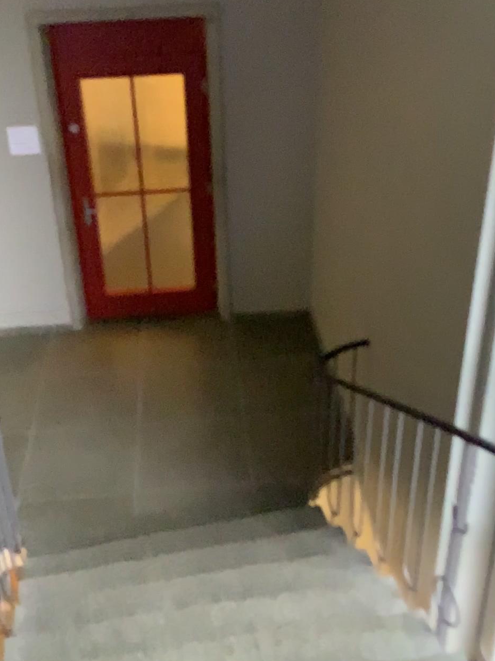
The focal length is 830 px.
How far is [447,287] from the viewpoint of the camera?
11.4ft

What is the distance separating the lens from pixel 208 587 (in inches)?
144

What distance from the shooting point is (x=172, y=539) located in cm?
437

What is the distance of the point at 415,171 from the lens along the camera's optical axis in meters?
3.73

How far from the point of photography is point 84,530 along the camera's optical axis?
456cm

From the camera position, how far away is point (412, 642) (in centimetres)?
301

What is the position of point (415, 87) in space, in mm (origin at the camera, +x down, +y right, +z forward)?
(-1058, 735, 3641)

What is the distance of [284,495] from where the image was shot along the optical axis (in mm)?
4895

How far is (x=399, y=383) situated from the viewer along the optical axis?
4.16 meters

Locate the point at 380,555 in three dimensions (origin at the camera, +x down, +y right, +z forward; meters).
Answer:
(1.06, 0.63, 3.98)

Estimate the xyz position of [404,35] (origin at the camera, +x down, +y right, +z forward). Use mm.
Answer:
(-1329, 707, 3760)

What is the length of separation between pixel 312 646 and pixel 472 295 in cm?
140

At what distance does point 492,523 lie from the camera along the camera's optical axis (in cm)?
336
